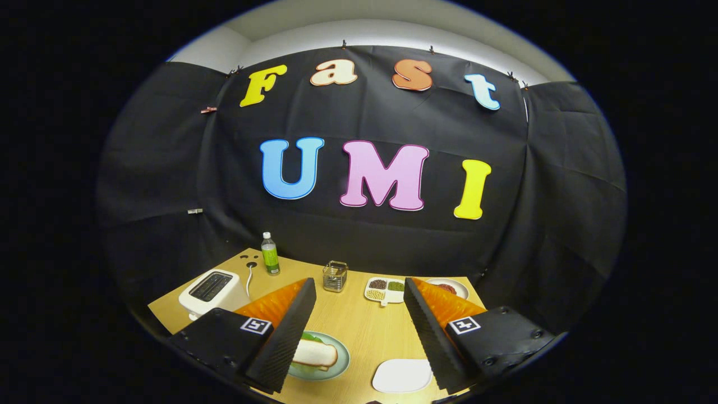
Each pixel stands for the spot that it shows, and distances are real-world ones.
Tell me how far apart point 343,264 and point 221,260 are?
36.19 inches

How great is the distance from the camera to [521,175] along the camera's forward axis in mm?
701

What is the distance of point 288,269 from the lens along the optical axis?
2.454 ft

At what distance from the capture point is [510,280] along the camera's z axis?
28.41 inches

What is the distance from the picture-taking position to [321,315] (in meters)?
0.488

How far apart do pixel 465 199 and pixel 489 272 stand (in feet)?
1.807

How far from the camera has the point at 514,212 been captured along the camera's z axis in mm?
750

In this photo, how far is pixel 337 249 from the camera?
2.745ft

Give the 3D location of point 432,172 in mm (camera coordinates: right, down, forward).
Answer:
(289, -180, 735)

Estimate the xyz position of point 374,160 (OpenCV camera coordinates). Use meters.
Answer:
(0.042, -0.232, 0.741)

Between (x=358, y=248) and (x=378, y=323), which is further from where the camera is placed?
(x=358, y=248)

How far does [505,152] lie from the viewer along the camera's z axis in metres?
0.686

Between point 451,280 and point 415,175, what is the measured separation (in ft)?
1.726

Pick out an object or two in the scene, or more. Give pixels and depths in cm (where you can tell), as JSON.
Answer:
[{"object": "white oval tray", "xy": [402, 374]}, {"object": "light wooden table", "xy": [359, 328], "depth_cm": 43.9}, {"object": "white toaster", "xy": [211, 291]}, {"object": "white bread slice", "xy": [315, 355]}, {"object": "bottle", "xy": [270, 253], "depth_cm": 66.2}, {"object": "sectioned dish", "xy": [385, 290], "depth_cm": 61.2}]

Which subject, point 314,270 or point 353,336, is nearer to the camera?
point 353,336

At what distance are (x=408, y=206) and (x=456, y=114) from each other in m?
0.556

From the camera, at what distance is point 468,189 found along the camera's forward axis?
74.0 cm

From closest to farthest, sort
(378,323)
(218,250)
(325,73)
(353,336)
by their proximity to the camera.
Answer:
1. (353,336)
2. (378,323)
3. (325,73)
4. (218,250)
